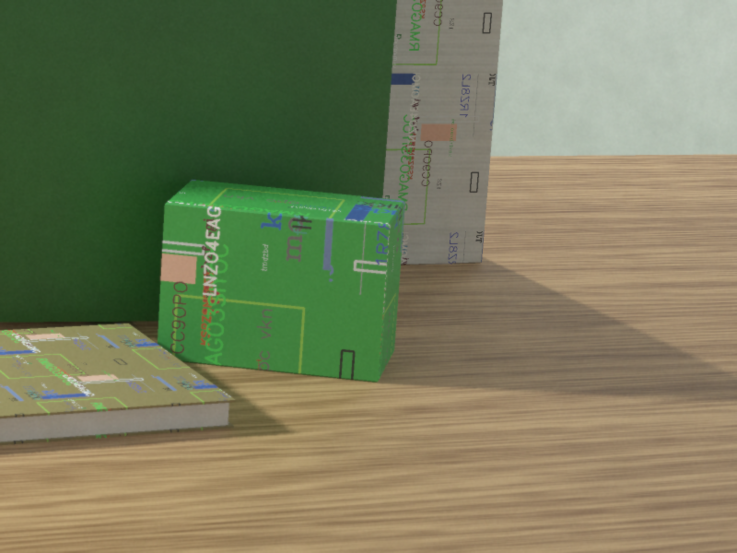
depth check: the box located at [281, 279] vs the point at [512, 186], which is farther -> That would be the point at [512, 186].
Estimate depth: the point at [145, 328]. Measure in cm. -> Its depth is about 117.0 cm.
what is distance of the point at [168, 17] to the camera
Measure in cm. -> It's 114.3 cm away.
190 cm: is the point at [183, 355] farther than that from the camera? -> no
depth from camera for the point at [290, 313]
Measure in cm. -> Roughly 110.8 cm.
